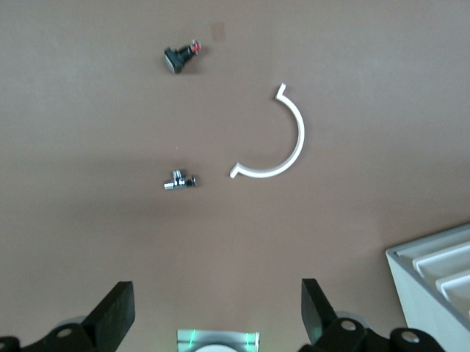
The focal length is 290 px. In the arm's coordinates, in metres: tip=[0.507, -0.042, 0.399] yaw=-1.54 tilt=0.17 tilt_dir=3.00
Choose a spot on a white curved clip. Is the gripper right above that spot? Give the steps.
White curved clip: pixel (239, 169)
Going straight down, the gripper lands at: (238, 157)
Error right in the picture ~ 0.001 m
Error up in the picture ~ -0.020 m
Picture right, in the arm's axes = (cos(yaw), sin(yaw)) = (cos(-1.54), sin(-1.54)) = (0.031, -1.000)
Picture up, in the arm's axes = (-sin(yaw), cos(yaw)) = (1.000, 0.031)
Move = error right * picture right + error up * picture up = 0.001 * (0.031, -1.000) + (-0.020) * (1.000, 0.031) = (-0.020, -0.002) m
Target = tip + move = (0.507, -0.042) + (-0.020, -0.002) = (0.487, -0.044) m
Length of the move = sqrt((-0.020)**2 + (-0.002)**2) = 0.02010 m
Lined up (within 0.02 m)? 0.02010 >= 0.02, so no
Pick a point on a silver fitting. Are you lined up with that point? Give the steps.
Silver fitting: pixel (180, 181)
Going straight down, the gripper lands at: (238, 157)
Error right in the picture ~ -0.113 m
Error up in the picture ~ -0.044 m
Picture right, in the arm's axes = (cos(yaw), sin(yaw)) = (cos(-1.54), sin(-1.54)) = (0.031, -1.000)
Picture up, in the arm's axes = (-sin(yaw), cos(yaw)) = (1.000, 0.031)
Move = error right * picture right + error up * picture up = -0.113 * (0.031, -1.000) + (-0.044) * (1.000, 0.031) = (-0.048, 0.112) m
Target = tip + move = (0.507, -0.042) + (-0.048, 0.112) = (0.459, 0.070) m
Length of the move = sqrt((-0.048)**2 + 0.112**2) = 0.122 m
Lined up (within 0.02 m)? 0.122 >= 0.02, so no
